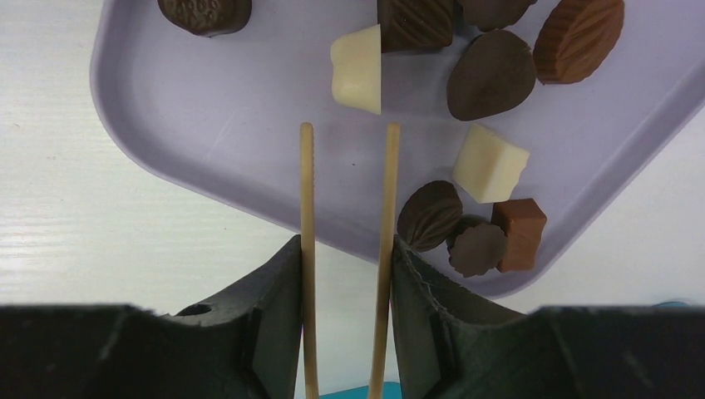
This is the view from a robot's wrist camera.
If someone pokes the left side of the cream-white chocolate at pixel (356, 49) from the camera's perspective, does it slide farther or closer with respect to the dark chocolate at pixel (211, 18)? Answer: farther
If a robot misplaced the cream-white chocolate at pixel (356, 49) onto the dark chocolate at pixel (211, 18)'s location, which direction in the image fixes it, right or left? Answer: right
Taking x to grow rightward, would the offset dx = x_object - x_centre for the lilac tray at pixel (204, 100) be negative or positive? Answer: negative
